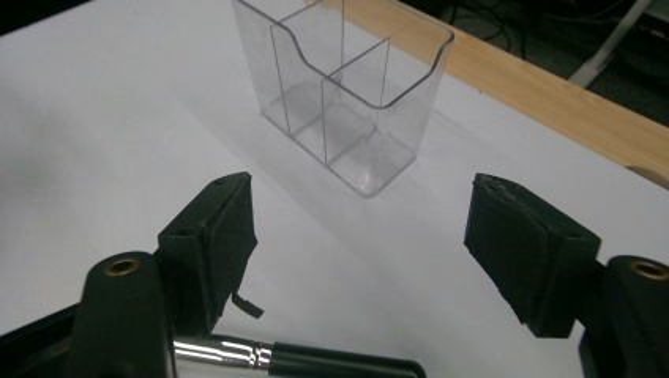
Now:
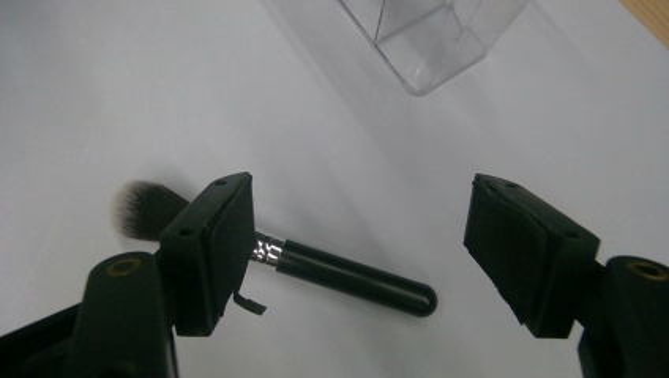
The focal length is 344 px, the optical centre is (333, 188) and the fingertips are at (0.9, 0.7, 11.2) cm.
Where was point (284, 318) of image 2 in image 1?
out of view
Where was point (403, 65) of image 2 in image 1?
[352, 177]
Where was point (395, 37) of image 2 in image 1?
[341, 157]
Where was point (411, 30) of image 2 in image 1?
[353, 151]
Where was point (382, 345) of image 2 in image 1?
out of view
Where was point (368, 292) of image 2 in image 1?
[358, 377]
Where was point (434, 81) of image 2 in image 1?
[378, 183]
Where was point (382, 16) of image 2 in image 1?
[326, 143]
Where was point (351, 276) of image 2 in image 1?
[339, 365]
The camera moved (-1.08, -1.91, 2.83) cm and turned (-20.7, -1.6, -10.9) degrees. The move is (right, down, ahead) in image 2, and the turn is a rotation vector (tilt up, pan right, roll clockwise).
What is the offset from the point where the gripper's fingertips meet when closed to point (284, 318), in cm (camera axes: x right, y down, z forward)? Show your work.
Match in image 1: out of view, so can't triangulate
Depth by eye ≈ 17.2 cm
Right of the camera = (x − centre x) × depth ÷ focal length = (284 − 333) × 17.2 ÷ 344 = -2.4 cm
Down from the camera = (y − centre y) × depth ÷ focal length = (318 − 188) × 17.2 ÷ 344 = 6.5 cm
From the fingertips = (right, down, depth) − fingertips = (-2.4, 6.5, 17.2) − (0.9, 0.7, 11.2) = (-3.3, 5.8, 6.0) cm
Between the fingers? no
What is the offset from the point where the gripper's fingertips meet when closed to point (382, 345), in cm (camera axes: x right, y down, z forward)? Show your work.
Match in image 1: out of view, so can't triangulate
Depth by eye ≈ 17.2 cm
Right of the camera = (x − centre x) × depth ÷ focal length = (382 − 333) × 17.2 ÷ 344 = 2.4 cm
Down from the camera = (y − centre y) × depth ÷ focal length = (345 − 188) × 17.2 ÷ 344 = 7.9 cm
From the fingertips = (right, down, depth) − fingertips = (2.4, 7.9, 17.2) − (0.9, 0.7, 11.2) = (1.5, 7.2, 6.0) cm
Between the fingers? no
